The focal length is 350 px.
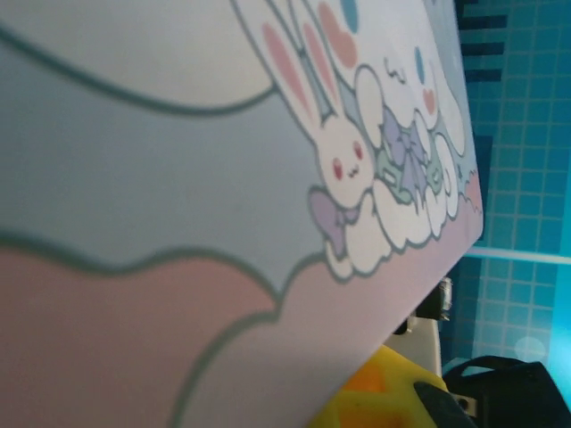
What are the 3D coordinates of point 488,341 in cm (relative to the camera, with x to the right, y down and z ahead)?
(33.8, 21.3, 57.3)

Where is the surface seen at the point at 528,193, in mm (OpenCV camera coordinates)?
(392, -33, 555)

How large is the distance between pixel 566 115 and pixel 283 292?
681mm

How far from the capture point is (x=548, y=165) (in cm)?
54.6

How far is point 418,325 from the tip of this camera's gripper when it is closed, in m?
0.147

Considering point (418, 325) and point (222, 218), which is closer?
point (222, 218)

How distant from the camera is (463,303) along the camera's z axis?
0.583m

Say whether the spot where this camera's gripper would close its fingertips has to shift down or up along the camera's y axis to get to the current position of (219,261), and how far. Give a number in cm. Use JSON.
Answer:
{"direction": "up", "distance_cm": 2.9}

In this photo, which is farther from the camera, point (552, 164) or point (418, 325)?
point (552, 164)

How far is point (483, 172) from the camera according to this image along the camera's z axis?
573 millimetres

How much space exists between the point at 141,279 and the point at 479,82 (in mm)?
674

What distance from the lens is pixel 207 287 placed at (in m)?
0.038

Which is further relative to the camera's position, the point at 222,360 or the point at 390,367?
the point at 390,367

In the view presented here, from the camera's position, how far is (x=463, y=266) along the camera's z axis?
58.2cm

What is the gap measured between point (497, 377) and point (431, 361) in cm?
7.5

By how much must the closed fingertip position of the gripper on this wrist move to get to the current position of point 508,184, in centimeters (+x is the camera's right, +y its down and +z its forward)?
(36.4, -8.2, 46.9)

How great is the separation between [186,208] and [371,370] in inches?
1.97

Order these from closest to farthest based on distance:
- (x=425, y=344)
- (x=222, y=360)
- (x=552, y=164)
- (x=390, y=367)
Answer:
(x=222, y=360) → (x=390, y=367) → (x=425, y=344) → (x=552, y=164)

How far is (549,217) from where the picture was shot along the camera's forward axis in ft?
1.793

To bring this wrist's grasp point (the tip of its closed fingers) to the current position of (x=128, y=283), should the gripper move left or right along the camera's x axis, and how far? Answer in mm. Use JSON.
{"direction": "left", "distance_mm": 16}

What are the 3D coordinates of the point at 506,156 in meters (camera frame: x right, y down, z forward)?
(0.362, -0.093, 0.563)

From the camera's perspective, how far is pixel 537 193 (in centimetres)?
55.1

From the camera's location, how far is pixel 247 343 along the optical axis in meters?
0.042

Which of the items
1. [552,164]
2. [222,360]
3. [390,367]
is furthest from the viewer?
[552,164]

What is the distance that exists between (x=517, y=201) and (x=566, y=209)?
0.068 meters

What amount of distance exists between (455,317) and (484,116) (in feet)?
1.122

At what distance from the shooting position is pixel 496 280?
56.8cm
